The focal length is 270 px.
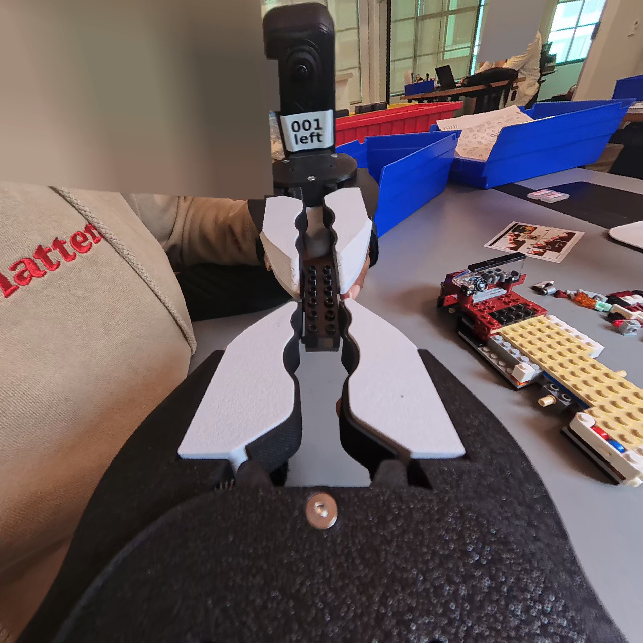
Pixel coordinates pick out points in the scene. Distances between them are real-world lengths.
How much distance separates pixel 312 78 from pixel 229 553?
0.24 metres

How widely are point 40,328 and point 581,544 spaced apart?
295 millimetres

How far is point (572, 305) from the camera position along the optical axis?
251 mm

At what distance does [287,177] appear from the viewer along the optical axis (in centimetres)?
20.4

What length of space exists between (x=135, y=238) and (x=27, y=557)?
0.20 metres

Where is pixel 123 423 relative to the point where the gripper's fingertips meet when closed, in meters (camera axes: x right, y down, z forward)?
(-0.124, 0.073, 0.026)

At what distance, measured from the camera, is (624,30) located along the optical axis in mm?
3131

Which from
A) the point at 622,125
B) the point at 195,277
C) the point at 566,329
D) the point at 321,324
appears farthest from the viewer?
the point at 622,125

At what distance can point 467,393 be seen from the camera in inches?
3.07

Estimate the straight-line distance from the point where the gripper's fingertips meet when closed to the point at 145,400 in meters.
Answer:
0.15

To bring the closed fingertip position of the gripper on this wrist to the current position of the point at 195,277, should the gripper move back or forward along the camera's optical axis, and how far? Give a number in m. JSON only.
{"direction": "forward", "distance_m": 0.224}

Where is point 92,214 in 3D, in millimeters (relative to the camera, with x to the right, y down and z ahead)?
(-153, -71, 181)

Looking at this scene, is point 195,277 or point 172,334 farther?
point 195,277

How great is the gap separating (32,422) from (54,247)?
0.10 m

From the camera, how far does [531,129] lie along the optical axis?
1.535 ft

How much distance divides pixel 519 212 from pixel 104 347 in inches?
21.67

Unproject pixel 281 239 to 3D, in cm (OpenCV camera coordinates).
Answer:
(-2.5, -5.0, 16.4)

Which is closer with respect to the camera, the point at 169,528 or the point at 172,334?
the point at 169,528

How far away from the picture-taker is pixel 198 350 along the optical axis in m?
0.28

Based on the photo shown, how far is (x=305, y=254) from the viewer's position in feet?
0.74

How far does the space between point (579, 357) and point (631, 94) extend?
2426mm

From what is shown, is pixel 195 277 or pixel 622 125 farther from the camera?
pixel 622 125

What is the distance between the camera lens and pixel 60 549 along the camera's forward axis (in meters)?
0.14

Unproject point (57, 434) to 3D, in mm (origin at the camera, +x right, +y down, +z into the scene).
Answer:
(-135, 58, 138)

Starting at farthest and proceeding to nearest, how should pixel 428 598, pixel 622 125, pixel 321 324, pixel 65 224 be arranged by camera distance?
pixel 622 125
pixel 65 224
pixel 321 324
pixel 428 598

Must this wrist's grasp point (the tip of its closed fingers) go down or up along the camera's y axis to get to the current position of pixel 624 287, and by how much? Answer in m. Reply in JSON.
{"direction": "up", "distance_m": 0.025}

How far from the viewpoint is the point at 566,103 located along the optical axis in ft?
1.93
